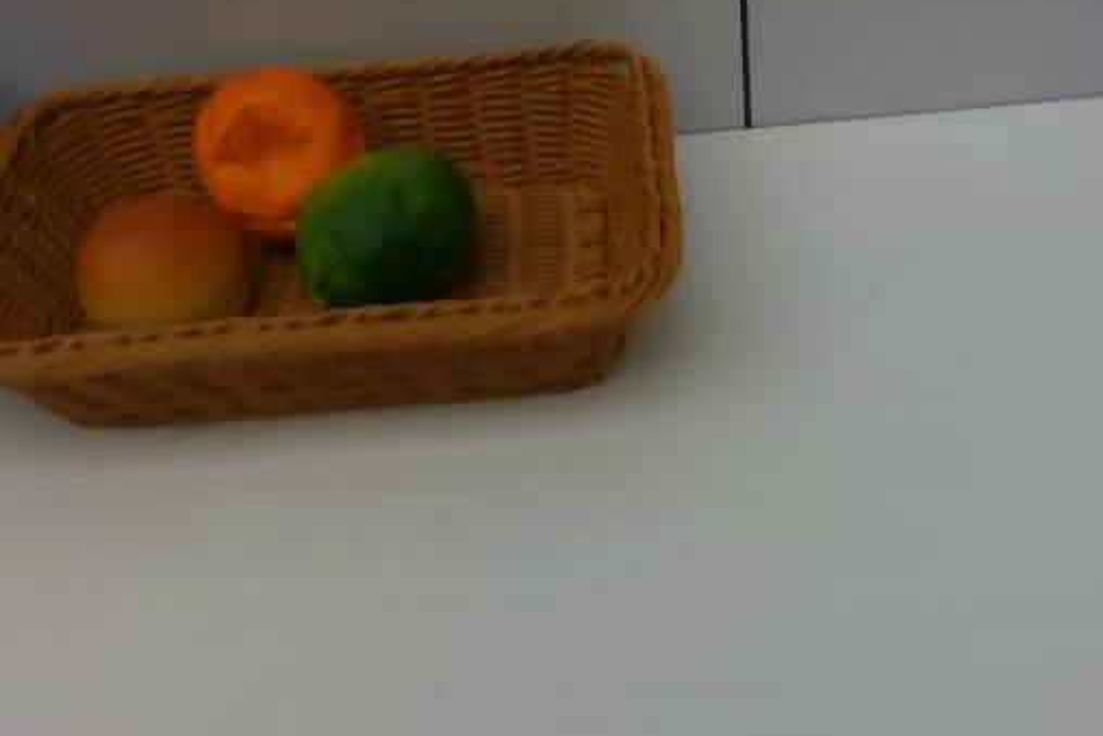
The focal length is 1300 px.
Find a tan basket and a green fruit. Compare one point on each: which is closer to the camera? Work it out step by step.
Tan basket: pixel (556, 131), depth ~ 62.9 cm
Green fruit: pixel (387, 229), depth ~ 52.6 cm
Depths: 52.6 < 62.9
Closer to the camera: green fruit
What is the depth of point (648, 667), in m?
0.452
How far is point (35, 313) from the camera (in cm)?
55.6
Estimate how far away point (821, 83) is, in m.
0.666
